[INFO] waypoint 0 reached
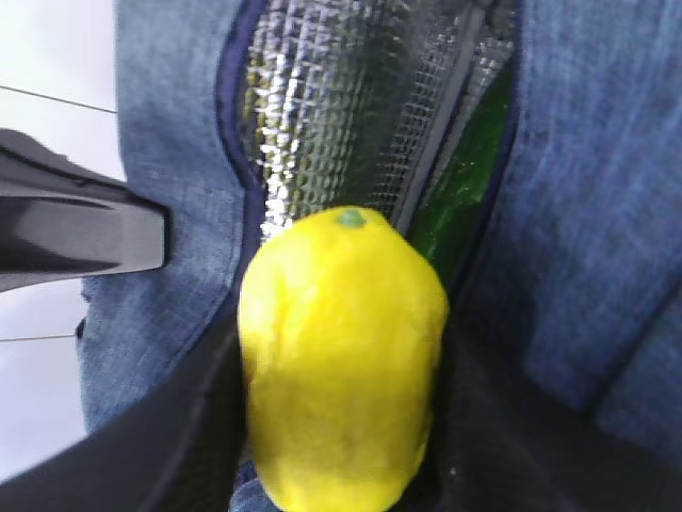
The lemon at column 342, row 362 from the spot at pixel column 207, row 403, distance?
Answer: 23 millimetres
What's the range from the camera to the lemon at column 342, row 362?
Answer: 89 millimetres
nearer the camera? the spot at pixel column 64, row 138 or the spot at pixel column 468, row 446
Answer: The spot at pixel column 468, row 446
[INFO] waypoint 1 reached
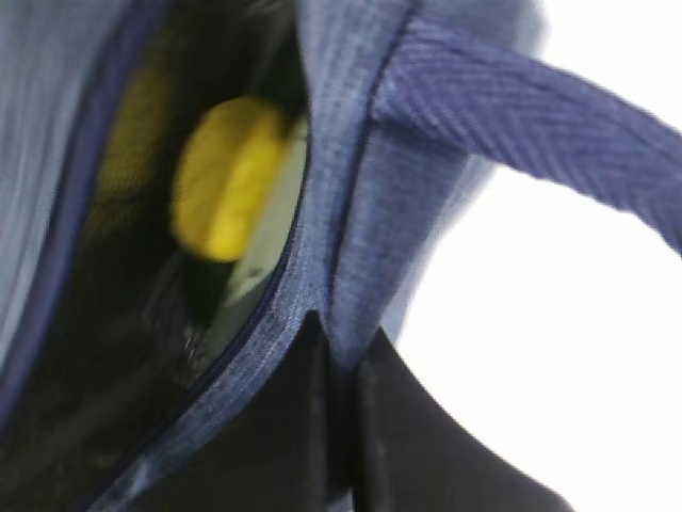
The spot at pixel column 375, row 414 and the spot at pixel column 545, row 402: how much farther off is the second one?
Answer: 161 millimetres
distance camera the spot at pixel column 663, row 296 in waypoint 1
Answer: 211 millimetres
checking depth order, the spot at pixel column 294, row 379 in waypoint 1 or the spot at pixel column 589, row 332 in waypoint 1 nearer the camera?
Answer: The spot at pixel column 294, row 379 in waypoint 1
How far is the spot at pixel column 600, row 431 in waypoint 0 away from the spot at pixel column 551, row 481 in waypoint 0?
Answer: 18 millimetres
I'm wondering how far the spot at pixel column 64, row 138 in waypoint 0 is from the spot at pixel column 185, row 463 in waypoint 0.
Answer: 543 millimetres
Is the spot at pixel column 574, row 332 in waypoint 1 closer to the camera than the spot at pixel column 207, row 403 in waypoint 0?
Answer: Nope
